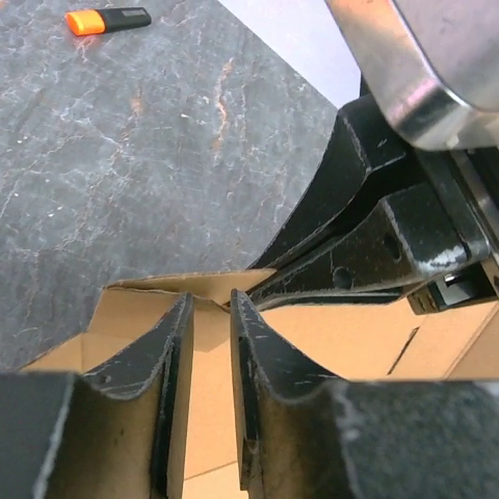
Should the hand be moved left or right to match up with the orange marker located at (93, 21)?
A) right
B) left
B) left
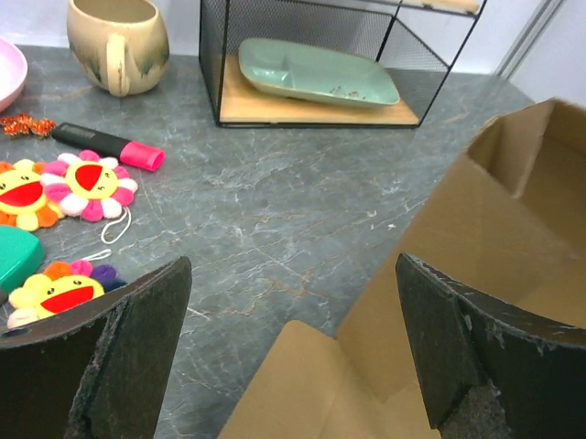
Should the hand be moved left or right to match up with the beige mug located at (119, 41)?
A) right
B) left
B) left
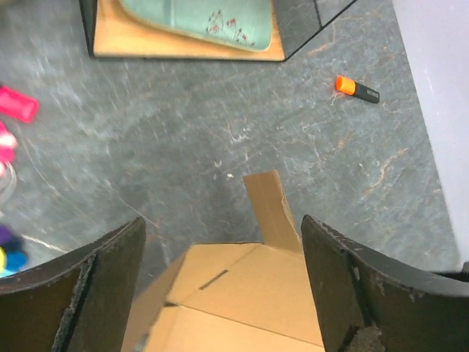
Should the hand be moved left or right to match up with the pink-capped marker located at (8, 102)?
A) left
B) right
A) left
